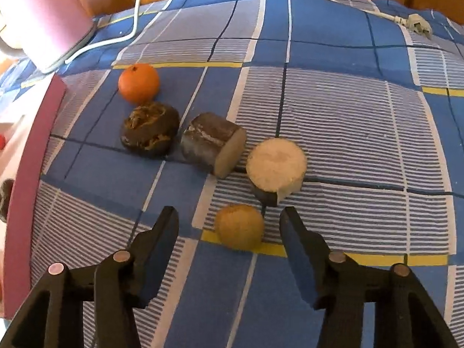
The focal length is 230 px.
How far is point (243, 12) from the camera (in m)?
0.275
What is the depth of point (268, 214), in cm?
13.4
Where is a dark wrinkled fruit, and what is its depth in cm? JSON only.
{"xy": [149, 129], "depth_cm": 15.9}
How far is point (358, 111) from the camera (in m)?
0.164
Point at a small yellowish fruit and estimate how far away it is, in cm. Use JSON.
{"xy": [239, 225], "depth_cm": 11.2}
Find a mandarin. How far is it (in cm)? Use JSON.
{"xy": [139, 83], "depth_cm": 18.8}
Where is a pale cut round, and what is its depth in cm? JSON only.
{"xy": [276, 170], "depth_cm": 12.4}
